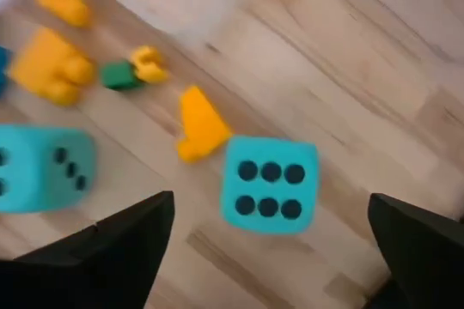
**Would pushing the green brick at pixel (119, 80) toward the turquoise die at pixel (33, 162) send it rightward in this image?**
no

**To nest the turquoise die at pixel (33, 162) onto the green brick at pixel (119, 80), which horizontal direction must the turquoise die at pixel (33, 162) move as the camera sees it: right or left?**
right

